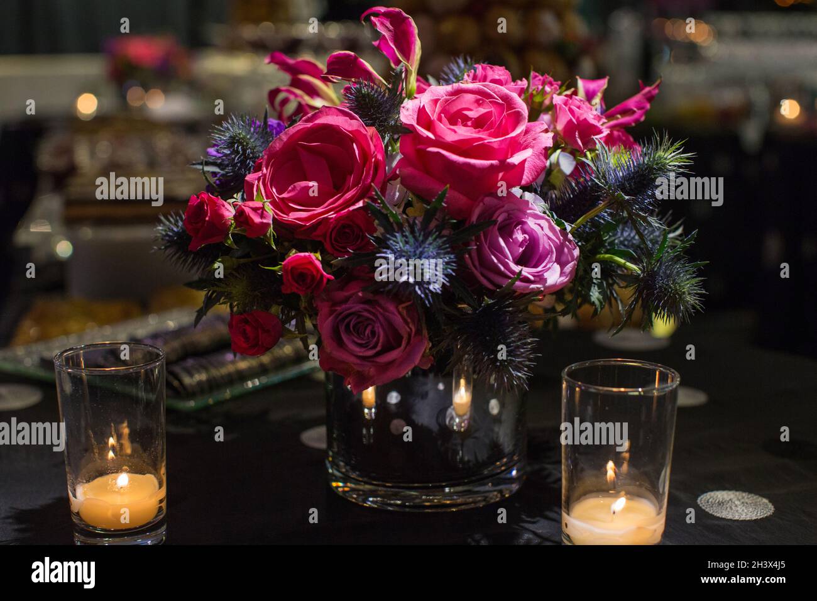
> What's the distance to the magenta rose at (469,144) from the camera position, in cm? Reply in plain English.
Estimated at 71.7 cm.
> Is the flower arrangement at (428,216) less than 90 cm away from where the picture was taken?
Yep.
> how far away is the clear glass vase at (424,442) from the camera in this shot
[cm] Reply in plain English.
It's roughly 78.7 cm from the lens.
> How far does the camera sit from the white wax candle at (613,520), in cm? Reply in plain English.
Estimated at 73.2 cm.
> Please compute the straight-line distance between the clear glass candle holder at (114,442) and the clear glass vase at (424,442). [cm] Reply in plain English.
About 15.8 cm, straight-line.
